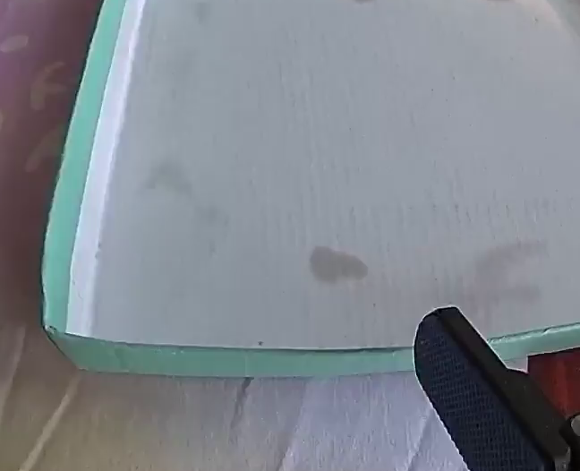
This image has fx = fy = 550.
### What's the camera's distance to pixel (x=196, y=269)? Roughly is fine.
17 cm

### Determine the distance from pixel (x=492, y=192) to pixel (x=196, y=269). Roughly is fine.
11 cm

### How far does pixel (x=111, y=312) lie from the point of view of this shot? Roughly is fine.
16 cm

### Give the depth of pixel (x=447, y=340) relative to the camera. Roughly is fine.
10 cm

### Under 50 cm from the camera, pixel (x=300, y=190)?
Yes

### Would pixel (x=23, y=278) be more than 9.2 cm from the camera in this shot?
Yes

